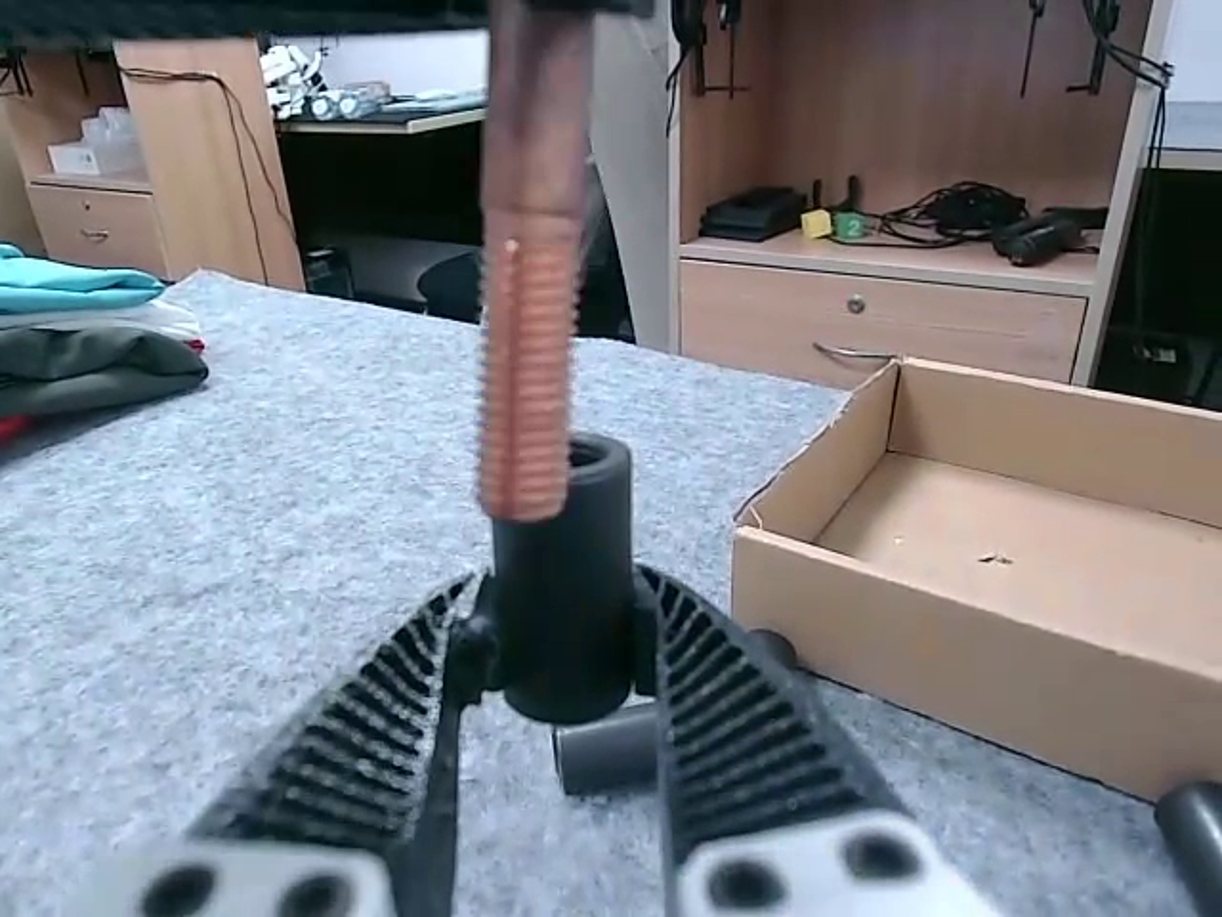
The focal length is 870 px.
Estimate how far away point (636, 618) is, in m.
0.121
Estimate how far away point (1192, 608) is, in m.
0.261
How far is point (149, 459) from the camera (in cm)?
39.0
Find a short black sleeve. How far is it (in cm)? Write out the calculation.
Pixel: (566, 554)
Edges: (490, 583), (633, 577)
Size in the image = sqrt((633 - 490)^2 + (583 - 577)^2) = 143 px
True size: about 2.0 cm
Depth = focal length * true size / size in the image = 870 * 2.0 / 143 = 12.2 cm
